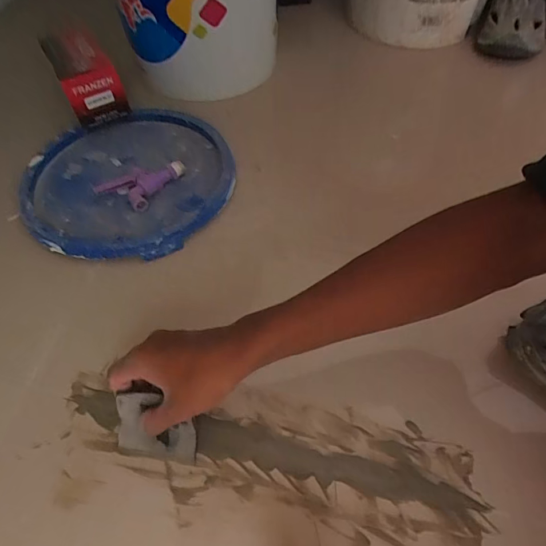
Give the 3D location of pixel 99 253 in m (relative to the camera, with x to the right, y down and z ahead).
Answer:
(-0.212, -0.024, 0.509)

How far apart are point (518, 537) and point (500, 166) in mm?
1355

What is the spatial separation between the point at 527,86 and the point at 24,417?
1.347 meters

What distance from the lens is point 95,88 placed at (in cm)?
59.6

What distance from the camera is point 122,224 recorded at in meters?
0.552

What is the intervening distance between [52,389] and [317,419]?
10.96 inches

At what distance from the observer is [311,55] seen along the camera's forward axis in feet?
2.783

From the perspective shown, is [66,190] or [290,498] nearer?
[290,498]

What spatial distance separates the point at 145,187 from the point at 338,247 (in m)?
1.273

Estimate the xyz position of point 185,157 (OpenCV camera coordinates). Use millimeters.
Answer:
(-131, -173, 621)

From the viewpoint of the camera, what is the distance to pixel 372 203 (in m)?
1.566

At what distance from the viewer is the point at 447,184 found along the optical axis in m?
1.508

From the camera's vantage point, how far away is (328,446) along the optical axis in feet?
1.314

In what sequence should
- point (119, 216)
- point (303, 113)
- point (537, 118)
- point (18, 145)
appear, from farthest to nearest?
point (537, 118) > point (303, 113) > point (18, 145) > point (119, 216)

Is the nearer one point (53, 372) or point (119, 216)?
point (53, 372)

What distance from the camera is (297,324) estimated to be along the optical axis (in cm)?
33.3

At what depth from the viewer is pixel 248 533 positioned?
1.187ft

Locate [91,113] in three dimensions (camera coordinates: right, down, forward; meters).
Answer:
(-0.268, -0.236, 0.617)

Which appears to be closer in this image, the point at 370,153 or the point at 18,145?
the point at 18,145

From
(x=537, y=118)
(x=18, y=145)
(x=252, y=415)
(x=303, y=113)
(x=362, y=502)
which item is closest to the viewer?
(x=362, y=502)

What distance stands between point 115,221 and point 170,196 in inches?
3.23

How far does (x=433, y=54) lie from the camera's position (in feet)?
2.864

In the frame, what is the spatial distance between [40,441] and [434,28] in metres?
0.914
